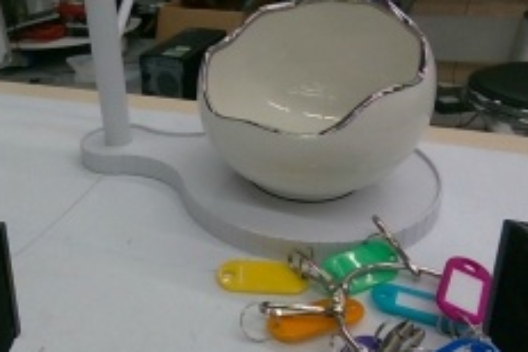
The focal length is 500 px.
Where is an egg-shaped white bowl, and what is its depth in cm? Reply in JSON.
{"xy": [314, 94], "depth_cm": 33.3}
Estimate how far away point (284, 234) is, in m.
0.272
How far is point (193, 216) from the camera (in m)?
0.309
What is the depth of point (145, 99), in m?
0.538
